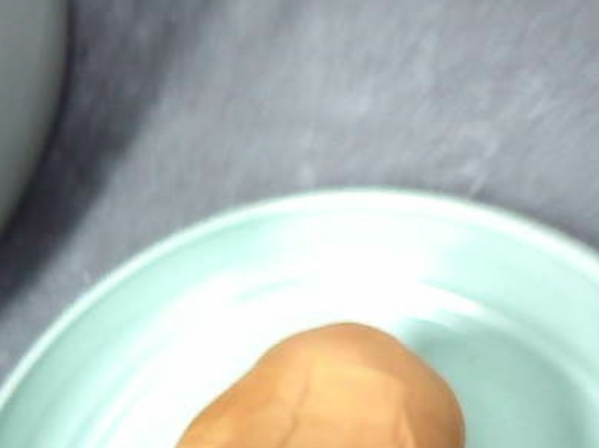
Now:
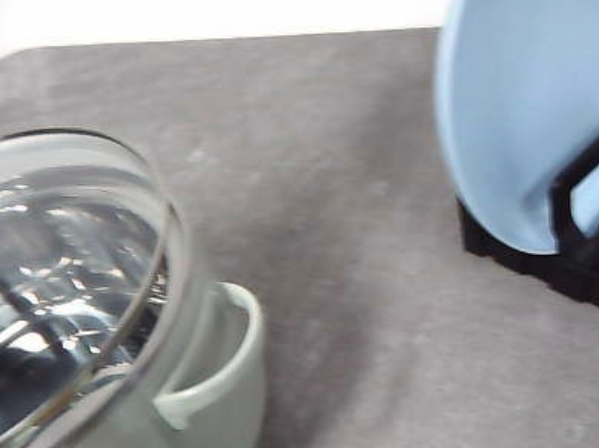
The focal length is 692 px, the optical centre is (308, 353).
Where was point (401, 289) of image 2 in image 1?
out of view
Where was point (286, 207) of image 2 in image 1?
out of view
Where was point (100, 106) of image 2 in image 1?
out of view
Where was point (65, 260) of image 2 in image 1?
out of view
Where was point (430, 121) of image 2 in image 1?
out of view
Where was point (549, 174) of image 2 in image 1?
out of view
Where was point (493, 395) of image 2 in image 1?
out of view
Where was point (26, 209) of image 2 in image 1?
out of view
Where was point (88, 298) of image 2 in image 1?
out of view
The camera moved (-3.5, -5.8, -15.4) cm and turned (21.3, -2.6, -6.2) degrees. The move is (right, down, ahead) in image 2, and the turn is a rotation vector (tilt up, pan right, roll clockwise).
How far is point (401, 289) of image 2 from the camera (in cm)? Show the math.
Same point in image 1: out of view, so can't triangulate
Estimated depth ≈ 47.5 cm
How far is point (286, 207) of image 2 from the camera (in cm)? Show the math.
Same point in image 1: out of view, so can't triangulate
Estimated depth ≈ 56.6 cm
